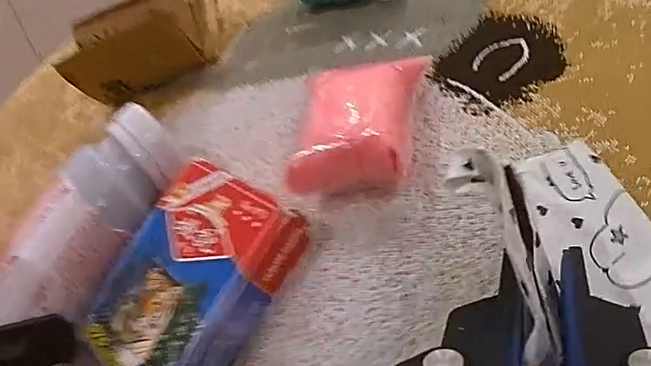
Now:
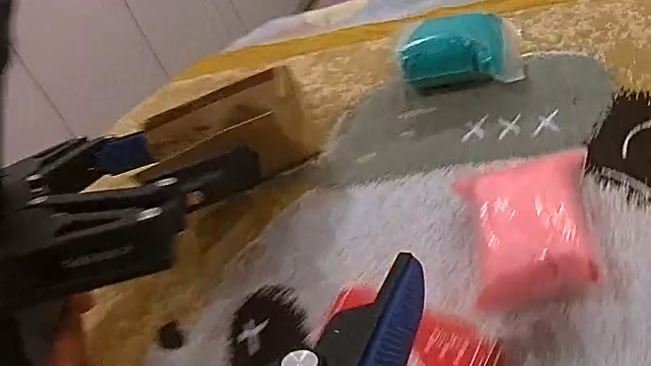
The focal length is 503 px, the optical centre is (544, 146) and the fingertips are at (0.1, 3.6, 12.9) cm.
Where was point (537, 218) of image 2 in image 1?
[354, 107]
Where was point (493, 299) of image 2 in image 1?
[295, 178]
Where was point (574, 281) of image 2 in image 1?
[374, 167]
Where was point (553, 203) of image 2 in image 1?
[374, 97]
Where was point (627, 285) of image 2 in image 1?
[438, 182]
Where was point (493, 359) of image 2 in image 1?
[289, 234]
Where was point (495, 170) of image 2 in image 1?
[339, 68]
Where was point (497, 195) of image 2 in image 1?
[329, 87]
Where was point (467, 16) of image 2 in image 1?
out of view
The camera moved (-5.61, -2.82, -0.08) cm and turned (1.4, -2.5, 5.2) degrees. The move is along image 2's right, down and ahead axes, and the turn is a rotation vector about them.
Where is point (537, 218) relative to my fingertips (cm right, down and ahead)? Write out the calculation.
In image 1: (354, 107)
Lens distortion: small
Without the rotation = (354, 107) rotated by (-1.4, 2.5, -5.2) degrees = (377, 136)
Shift in x = 377 - 537 = -160 px
Pixels from centre = 377 - 544 = -167 px
Depth = (focal length * move right - pixels from centre * move ahead) / shift = (503 * (-5.61) - (-167) * (-0.08)) / (-160) = (-2821.83 - 13.36) / (-160) = -2835.19 / (-160) = 17.7 cm
Right of the camera = (x - centre x) * depth / focal length = (537 - 544) * 17.7 / 503 = -0.2 cm
Down from the camera = (y - centre y) * depth / focal length = (218 - 146) * 17.7 / 503 = 2.5 cm
From the fingertips = (right, down, depth) - fingertips = (-0.2, 2.5, 17.7) - (0.1, 3.6, 12.9) = (-0.3, -1.1, 4.8) cm
Would the fingertips close on that exact spot? no
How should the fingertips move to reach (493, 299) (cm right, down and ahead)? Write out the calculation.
In image 1: (295, 178)
Lens distortion: too large to triangulate
Depth by eye ~ 15.6 cm
Right of the camera ~ -1.6 cm
Down from the camera ~ 4.9 cm
From the fingertips = (right, down, depth) - fingertips = (-1.6, 4.9, 15.6) - (0.1, 3.6, 12.9) = (-1.7, 1.3, 2.7) cm
Would the fingertips close on that exact spot? no
